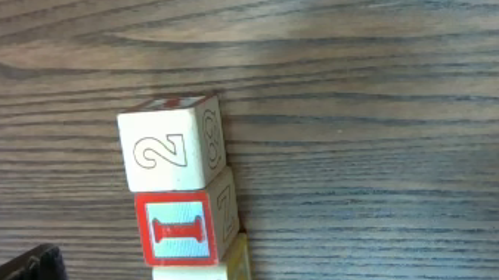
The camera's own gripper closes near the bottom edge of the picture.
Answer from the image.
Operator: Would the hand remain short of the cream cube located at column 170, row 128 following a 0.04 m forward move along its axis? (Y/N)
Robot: Y
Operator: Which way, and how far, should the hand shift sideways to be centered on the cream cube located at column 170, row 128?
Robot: 4.5 cm left
